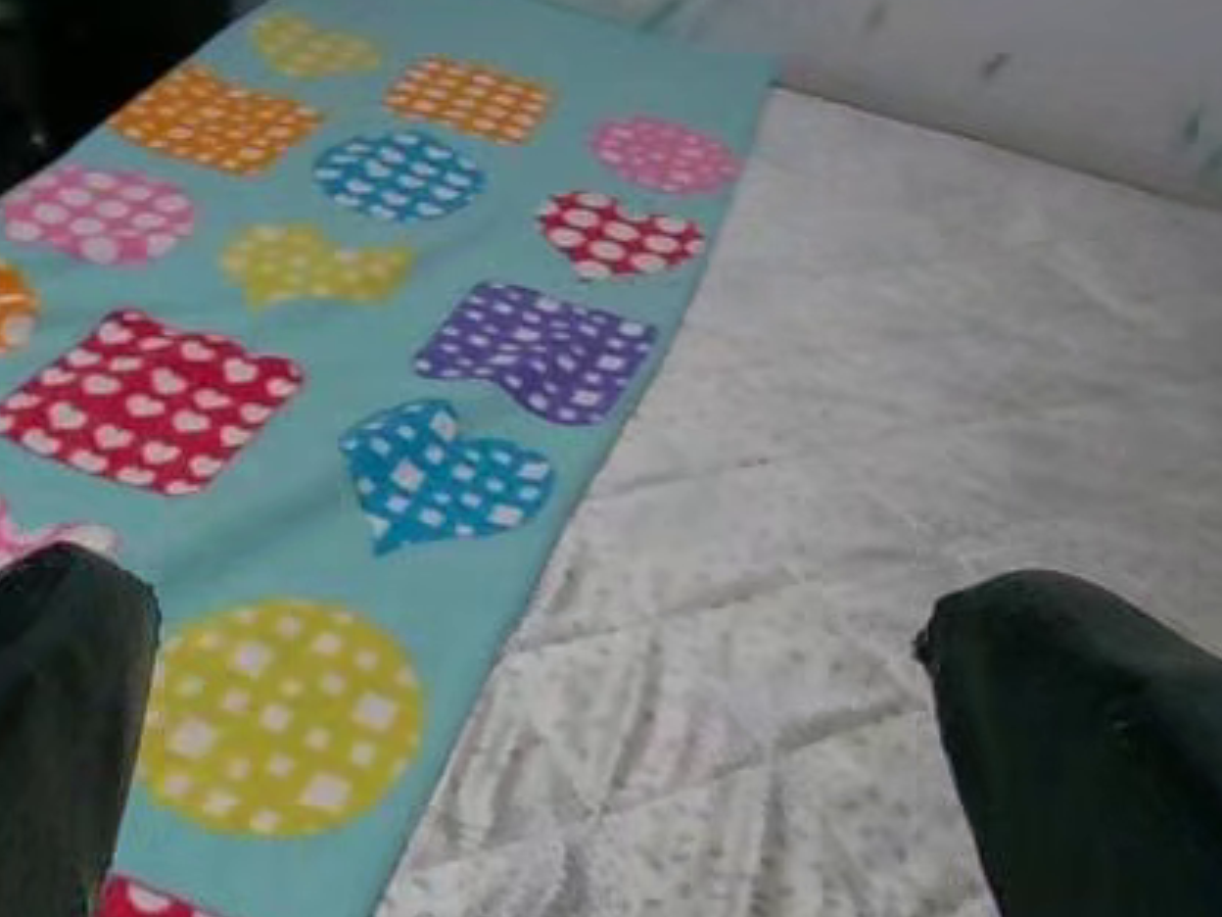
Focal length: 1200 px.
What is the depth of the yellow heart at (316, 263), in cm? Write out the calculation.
Actual size ≈ 13.0 cm
Edges: (224, 266), (409, 260)
Size in the image = √((409 - 224)² + (266 - 260)²) = 185 px
Distance from the camera = focal length · actual size / size in the image = 1200 · 13.0 / 185 = 84.3 cm
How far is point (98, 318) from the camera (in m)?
0.75
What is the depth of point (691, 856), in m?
0.54
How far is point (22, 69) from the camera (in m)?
1.11
